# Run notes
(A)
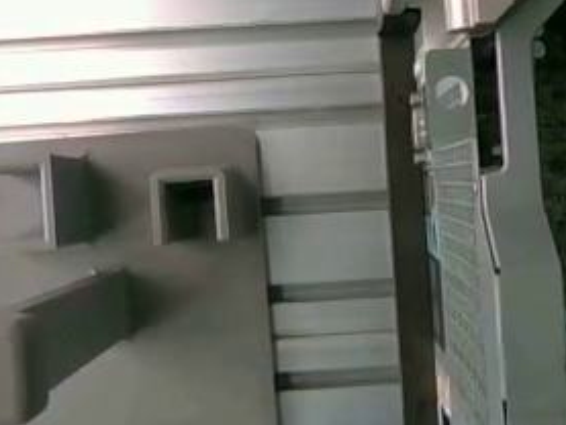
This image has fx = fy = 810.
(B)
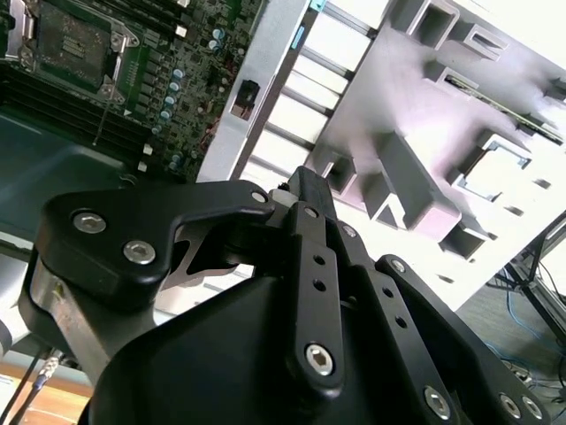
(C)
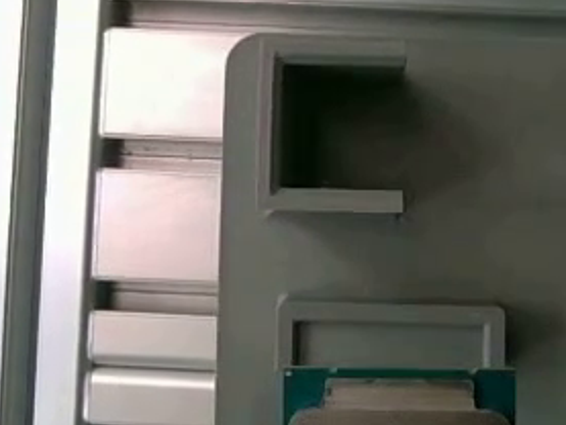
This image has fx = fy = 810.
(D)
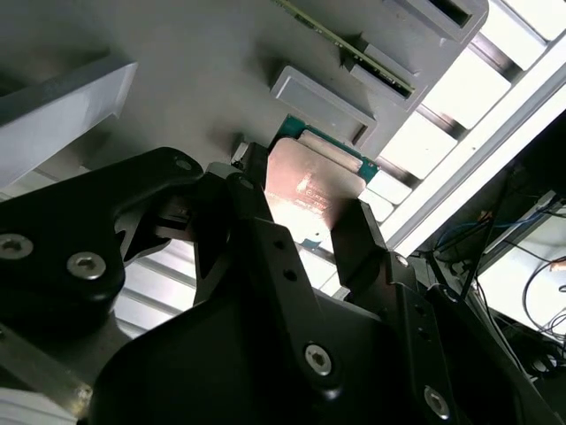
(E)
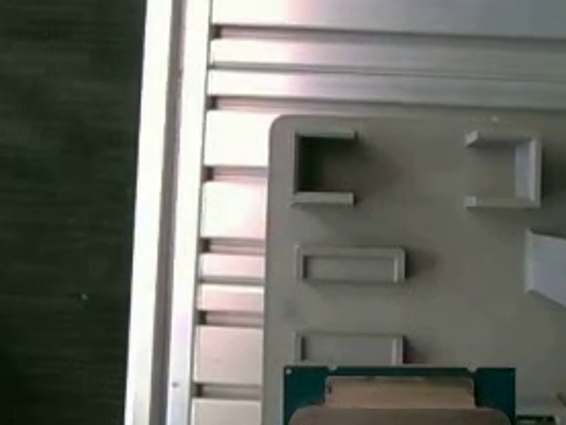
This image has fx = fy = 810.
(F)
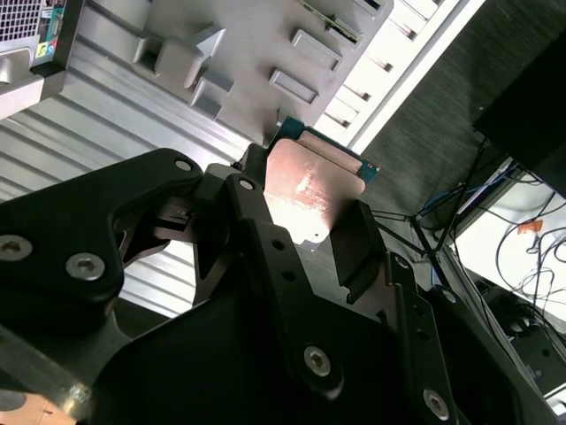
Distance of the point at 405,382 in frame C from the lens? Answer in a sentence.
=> From where the picture was taken, the point at 405,382 in frame C is about 0.164 m away.
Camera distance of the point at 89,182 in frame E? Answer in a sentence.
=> The point at 89,182 in frame E is at a depth of 1.319 m.
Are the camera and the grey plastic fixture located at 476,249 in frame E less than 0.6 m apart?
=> Yes.
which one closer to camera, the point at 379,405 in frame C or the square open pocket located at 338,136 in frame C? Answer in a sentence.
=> Comparing the point at 379,405 in frame C and the square open pocket located at 338,136 in frame C, the smaller distance from the camera belongs to the point at 379,405 in frame C.
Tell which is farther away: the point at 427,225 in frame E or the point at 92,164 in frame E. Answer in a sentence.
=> Between the point at 427,225 in frame E and the point at 92,164 in frame E, the more distant from the lens is the point at 92,164 in frame E.
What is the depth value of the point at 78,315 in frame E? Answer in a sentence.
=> From the lens, the point at 78,315 in frame E is about 1.318 m away.
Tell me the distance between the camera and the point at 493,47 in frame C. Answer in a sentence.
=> The point at 493,47 in frame C lies at roughly 0.216 m from the camera.
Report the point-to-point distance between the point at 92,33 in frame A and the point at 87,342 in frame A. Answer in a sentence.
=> The real-world distance between the point at 92,33 in frame A and the point at 87,342 in frame A is approximately 0.144 m.
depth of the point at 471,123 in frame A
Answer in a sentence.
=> By my estimate, the point at 471,123 in frame A is 0.214 m from the camera.
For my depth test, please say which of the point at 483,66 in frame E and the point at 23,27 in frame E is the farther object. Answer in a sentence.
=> Of the point at 483,66 in frame E and the point at 23,27 in frame E, the camera is farther from the point at 23,27 in frame E.
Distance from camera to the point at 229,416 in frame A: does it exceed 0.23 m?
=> Yes.
